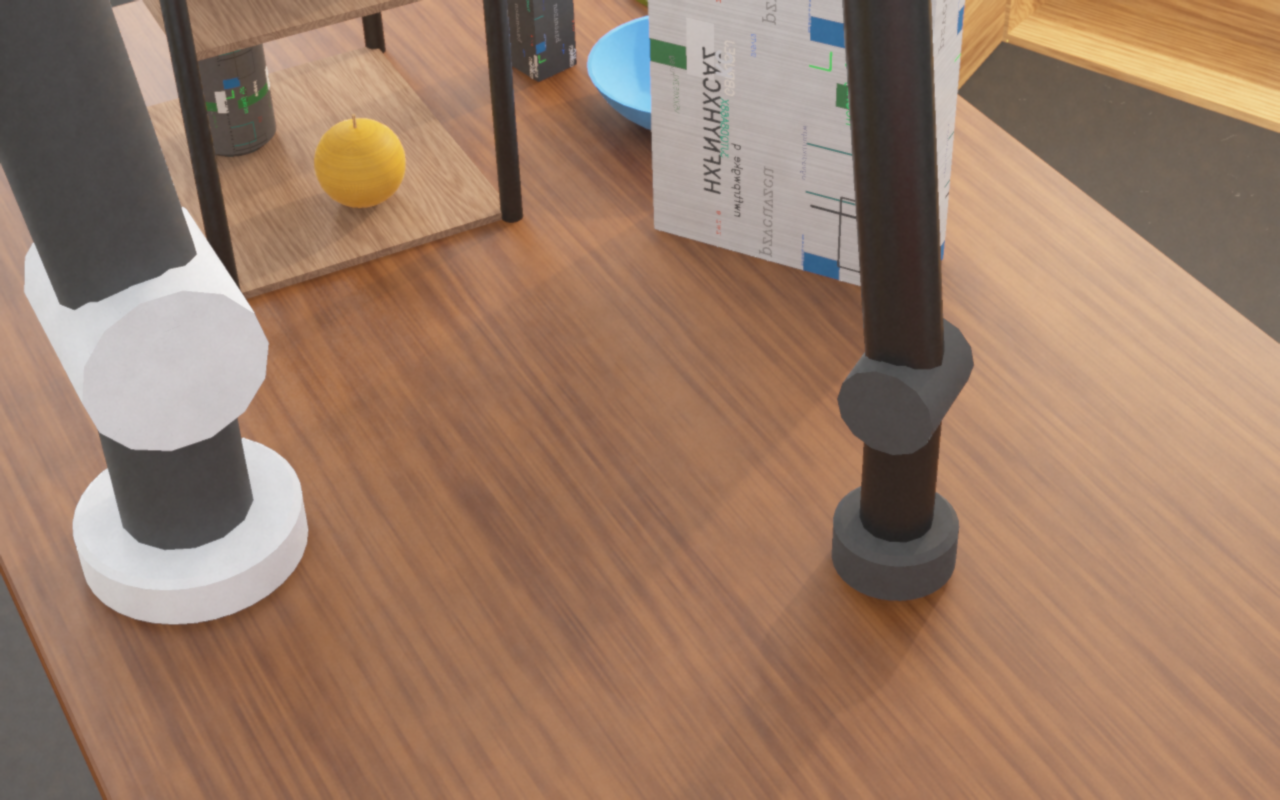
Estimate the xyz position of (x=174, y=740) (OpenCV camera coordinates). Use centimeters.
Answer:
(-24.8, 18.1, 111.2)

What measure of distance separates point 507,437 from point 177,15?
0.323 meters

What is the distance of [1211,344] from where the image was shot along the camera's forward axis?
1.344m

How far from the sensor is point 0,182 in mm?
1524

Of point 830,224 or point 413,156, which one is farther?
point 413,156

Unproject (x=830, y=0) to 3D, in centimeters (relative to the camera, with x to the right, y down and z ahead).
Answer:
(11.6, -24.4, 127.6)

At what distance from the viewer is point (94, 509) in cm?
120.0

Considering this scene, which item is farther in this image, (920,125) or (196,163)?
(196,163)

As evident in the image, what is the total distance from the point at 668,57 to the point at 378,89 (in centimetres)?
32.3

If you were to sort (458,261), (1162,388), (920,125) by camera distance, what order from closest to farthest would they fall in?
1. (920,125)
2. (1162,388)
3. (458,261)

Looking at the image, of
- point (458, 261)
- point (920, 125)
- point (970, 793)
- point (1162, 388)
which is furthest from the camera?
point (458, 261)

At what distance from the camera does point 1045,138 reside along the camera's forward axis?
298.0 centimetres

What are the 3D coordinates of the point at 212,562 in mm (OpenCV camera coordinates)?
(-239, 91, 1165)

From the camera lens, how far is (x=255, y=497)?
1.205 m

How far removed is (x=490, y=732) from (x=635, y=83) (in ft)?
2.099

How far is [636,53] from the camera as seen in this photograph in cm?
159.7

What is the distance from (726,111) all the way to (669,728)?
446 millimetres

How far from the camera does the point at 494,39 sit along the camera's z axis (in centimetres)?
137.3

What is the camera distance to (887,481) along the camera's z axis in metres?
1.136

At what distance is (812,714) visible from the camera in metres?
1.114

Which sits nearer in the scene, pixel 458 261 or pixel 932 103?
pixel 932 103

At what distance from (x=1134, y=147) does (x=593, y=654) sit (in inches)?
79.07

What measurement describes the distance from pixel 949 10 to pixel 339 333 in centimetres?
44.5
